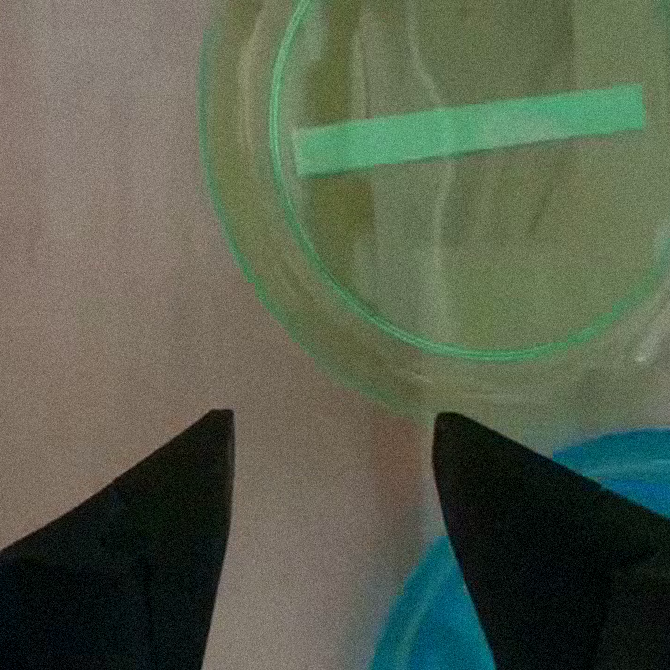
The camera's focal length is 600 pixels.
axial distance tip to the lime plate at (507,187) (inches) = 2.6
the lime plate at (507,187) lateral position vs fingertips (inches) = 1.9 to the right
